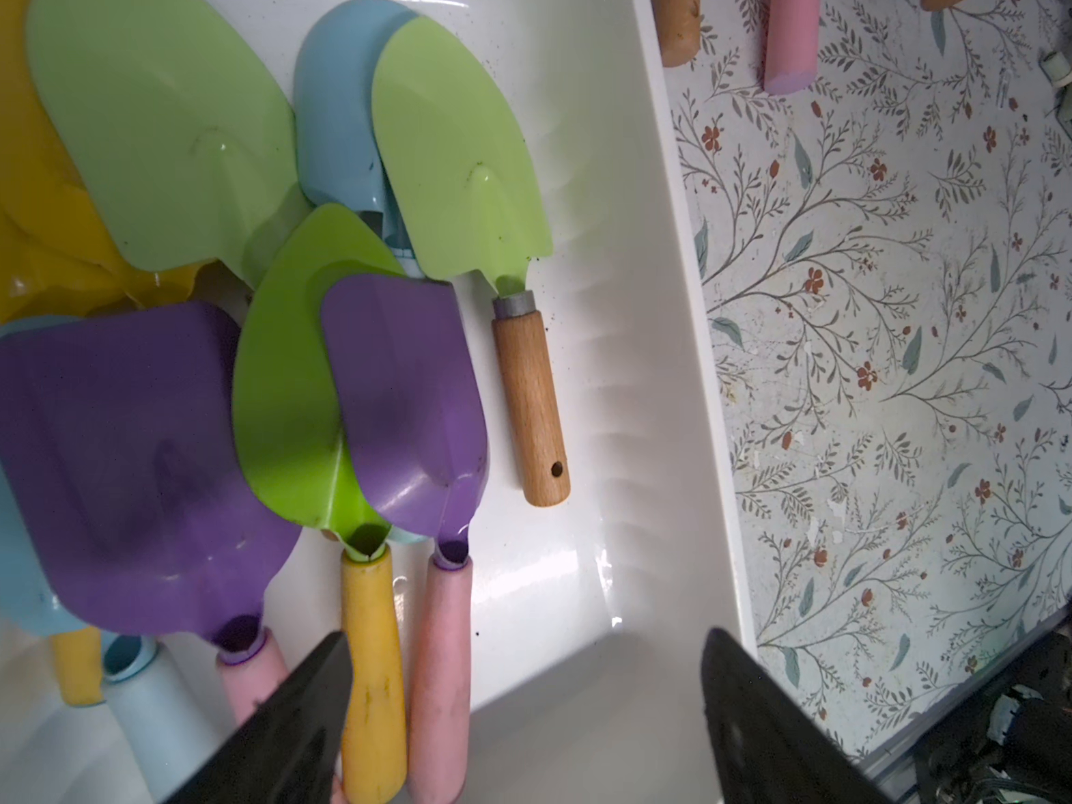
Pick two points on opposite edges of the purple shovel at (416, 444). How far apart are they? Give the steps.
Actual size ≈ 16.3 cm
Edge pixels: (385, 275), (469, 721)
Apparent size = √((469 - 385)² + (721 - 275)²) = 454 px
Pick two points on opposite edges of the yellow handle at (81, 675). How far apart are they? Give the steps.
Actual size ≈ 2.4 cm
Edge pixels: (73, 631), (87, 705)
Apparent size = √((87 - 73)² + (705 - 631)²) = 75 px
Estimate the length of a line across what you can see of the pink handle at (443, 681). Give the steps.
Actual size ≈ 2.2 cm
Edge pixels: (412, 680), (470, 682)
Apparent size = √((470 - 412)² + (682 - 680)²) = 58 px
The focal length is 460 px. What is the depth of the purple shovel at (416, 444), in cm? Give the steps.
Distance from the camera = focal length · actual size / apparent size = 460 · 16.3 / 454 = 16.5 cm
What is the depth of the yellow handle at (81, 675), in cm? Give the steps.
Distance from the camera = focal length · actual size / apparent size = 460 · 2.4 / 75 = 14.7 cm
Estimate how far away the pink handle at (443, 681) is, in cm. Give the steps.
Distance from the camera = focal length · actual size / apparent size = 460 · 2.2 / 58 = 17.4 cm
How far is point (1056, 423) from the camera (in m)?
0.390
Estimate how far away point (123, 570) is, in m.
0.124
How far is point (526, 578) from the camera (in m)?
0.218
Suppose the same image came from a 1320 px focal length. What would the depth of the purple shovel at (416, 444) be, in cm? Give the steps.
Distance from the camera = focal length · actual size / apparent size = 1320 · 16.3 / 454 = 47.4 cm
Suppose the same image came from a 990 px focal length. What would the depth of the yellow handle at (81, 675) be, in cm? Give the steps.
Distance from the camera = focal length · actual size / apparent size = 990 · 2.4 / 75 = 31.7 cm
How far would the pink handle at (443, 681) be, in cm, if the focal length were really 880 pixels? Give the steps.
Distance from the camera = focal length · actual size / apparent size = 880 · 2.2 / 58 = 33.4 cm
